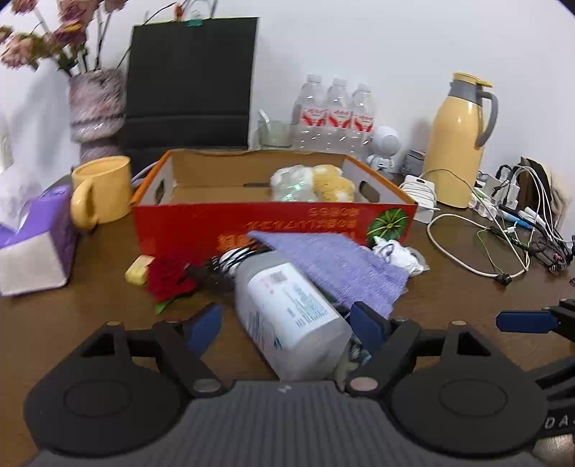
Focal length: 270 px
Question: distance camera pixel <406, 160>
Answer: The camera is 27.0 in from pixel <406, 160>.

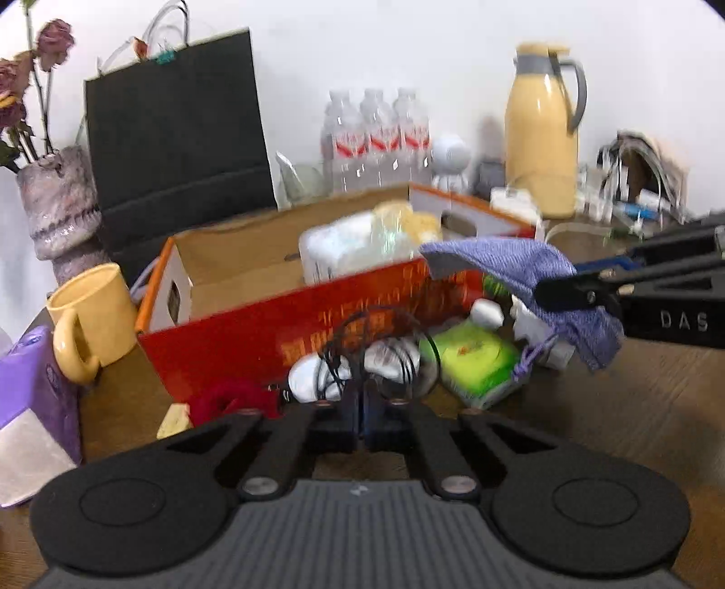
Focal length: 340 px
Question: distance camera pixel <307, 375>
Answer: The camera is 8.5 in from pixel <307, 375>.

